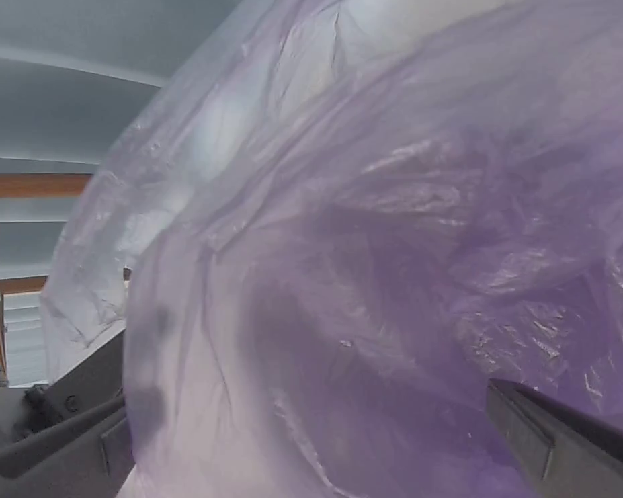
- What depth would a depth sensor at the camera report for point (42, 44)? (Unit: meters)
- 0.276 m
- Which sits further from the lens, point (31, 71) or point (18, 245)?
- point (18, 245)
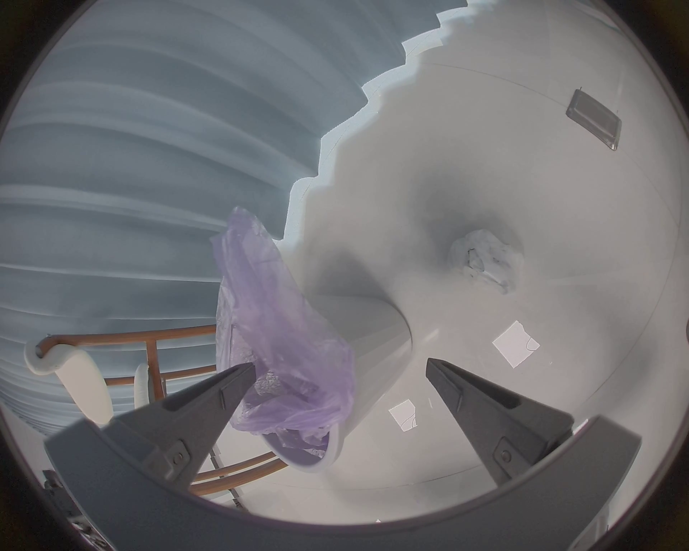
- What depth would a depth sensor at the camera report for point (227, 203)? (Unit: meters)
- 0.396 m
- Which sits further from the lens, point (313, 252) or point (398, 275)?
- point (313, 252)
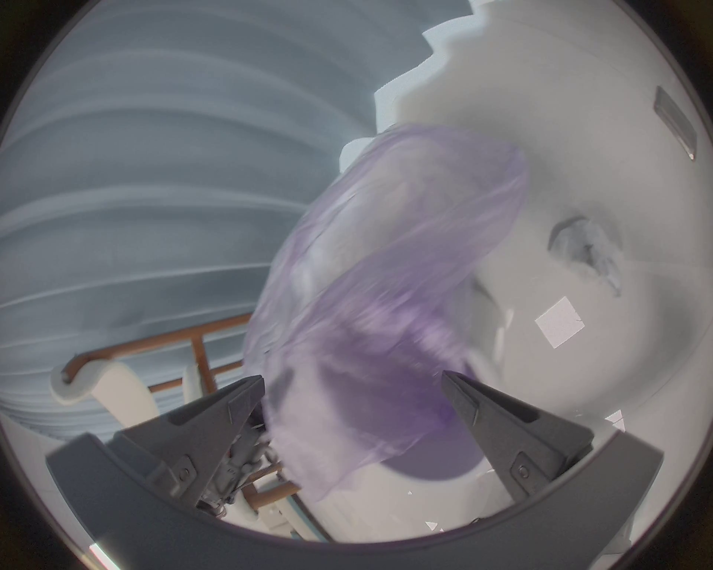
- What depth would a depth sensor at the camera report for point (233, 153)? (Unit: meters)
- 0.270 m
- Which sits further from the lens, point (275, 220) or point (233, 360)?
- point (233, 360)
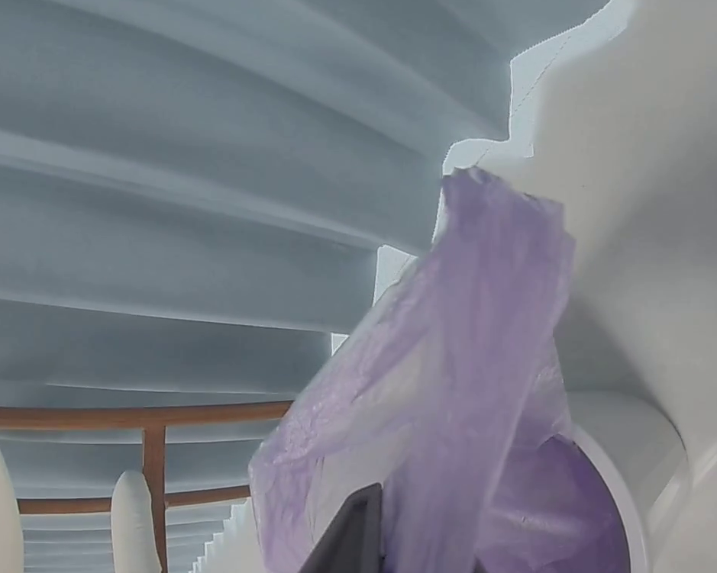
- What depth would a depth sensor at the camera report for point (624, 384)? (Unit: meters)
- 0.367 m
- Which sits further from the lens, point (517, 124) or point (317, 87)?
- point (517, 124)
